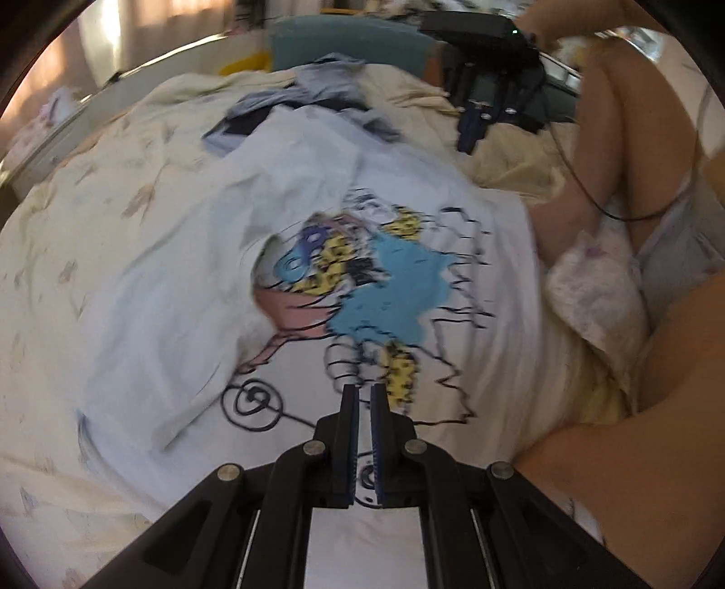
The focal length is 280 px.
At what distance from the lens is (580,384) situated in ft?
0.839

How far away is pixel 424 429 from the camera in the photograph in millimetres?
211

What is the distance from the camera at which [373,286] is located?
266mm

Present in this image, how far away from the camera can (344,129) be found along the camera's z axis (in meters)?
0.388

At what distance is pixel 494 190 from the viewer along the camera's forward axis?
0.411m

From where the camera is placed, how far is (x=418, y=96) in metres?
0.479

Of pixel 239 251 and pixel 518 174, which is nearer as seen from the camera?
pixel 239 251

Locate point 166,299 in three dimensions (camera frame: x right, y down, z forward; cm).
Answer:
(-20.8, -1.5, 24.0)

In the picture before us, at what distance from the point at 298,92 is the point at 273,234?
1.273 feet

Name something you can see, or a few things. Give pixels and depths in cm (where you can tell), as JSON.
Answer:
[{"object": "shirt", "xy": [159, 290], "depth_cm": 24.3}, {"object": "small pale cloth", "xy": [594, 290]}, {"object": "bedsheet", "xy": [59, 254]}]

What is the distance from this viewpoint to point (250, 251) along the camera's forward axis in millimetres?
272

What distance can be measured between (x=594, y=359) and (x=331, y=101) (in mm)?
603

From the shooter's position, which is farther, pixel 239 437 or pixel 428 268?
pixel 428 268

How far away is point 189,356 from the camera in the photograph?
8.62 inches

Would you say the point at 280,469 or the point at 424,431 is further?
the point at 424,431

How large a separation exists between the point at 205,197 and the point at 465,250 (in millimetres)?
338

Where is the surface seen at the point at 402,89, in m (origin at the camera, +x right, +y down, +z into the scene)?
(0.087, -0.497, 0.469)

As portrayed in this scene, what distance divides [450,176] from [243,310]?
1.229 ft
